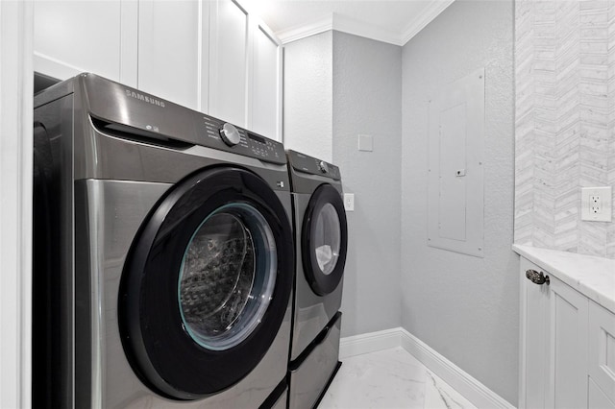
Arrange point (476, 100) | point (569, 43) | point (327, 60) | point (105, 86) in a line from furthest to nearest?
point (327, 60)
point (476, 100)
point (569, 43)
point (105, 86)

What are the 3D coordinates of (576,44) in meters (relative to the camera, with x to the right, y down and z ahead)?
(1.05, -0.62, 1.14)

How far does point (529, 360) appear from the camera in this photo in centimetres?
119

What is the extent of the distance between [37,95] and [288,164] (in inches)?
30.5

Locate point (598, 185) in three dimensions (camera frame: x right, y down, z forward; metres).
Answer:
(1.08, -0.07, 1.09)

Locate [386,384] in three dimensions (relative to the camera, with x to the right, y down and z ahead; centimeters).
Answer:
(46, 105, 171)

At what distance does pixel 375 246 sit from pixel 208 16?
169 centimetres

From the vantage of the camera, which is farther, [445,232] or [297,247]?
[445,232]

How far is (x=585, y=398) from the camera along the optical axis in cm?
73

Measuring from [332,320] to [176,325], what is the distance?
44.9 inches

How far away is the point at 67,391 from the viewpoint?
0.59 metres

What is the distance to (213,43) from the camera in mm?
1441

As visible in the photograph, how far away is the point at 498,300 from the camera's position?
4.75ft

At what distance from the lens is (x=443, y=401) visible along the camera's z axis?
156 centimetres

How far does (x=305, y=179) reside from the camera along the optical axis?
1.30 meters

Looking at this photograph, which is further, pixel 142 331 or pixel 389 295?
pixel 389 295

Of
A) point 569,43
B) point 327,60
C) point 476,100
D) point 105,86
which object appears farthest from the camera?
point 327,60

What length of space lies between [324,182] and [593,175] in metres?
1.06

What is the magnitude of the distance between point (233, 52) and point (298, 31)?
72 cm

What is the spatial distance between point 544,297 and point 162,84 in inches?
66.6

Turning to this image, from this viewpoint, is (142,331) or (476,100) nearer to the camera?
(142,331)

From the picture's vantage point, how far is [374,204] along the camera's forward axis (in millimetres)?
2094

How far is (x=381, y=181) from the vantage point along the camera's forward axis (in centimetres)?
212
